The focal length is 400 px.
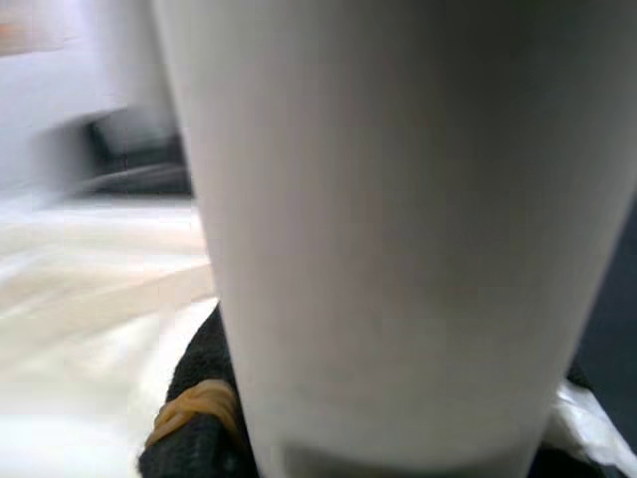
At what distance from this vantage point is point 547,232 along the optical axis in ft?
0.134

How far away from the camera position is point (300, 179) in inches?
1.58

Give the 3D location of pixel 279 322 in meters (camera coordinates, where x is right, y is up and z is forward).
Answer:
(-0.005, -0.011, 0.050)

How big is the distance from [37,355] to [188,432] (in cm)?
25.8

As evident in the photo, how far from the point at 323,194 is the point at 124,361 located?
242 mm

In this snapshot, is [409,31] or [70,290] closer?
[409,31]

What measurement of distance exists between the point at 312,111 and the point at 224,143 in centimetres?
1.1

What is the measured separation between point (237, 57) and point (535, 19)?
0.026 meters

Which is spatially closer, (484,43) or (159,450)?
(484,43)

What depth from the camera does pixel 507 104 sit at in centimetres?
3.5

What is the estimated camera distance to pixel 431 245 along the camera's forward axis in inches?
1.60

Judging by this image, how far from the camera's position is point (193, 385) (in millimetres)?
63

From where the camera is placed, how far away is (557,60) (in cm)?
3.4

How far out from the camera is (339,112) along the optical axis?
0.121ft

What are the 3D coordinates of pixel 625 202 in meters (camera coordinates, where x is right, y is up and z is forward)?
(0.034, 0.003, 0.045)

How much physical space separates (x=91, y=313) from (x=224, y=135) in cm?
28.4

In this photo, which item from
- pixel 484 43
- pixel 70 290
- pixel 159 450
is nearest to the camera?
pixel 484 43

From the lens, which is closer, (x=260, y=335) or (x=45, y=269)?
(x=260, y=335)

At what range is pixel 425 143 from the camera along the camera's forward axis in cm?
3.7

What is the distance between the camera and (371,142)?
37 mm

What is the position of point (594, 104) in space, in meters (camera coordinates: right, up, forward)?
(0.025, 0.012, 0.036)

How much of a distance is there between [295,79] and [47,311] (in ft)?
1.037

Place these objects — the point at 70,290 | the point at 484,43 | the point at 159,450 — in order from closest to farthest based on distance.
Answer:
1. the point at 484,43
2. the point at 159,450
3. the point at 70,290
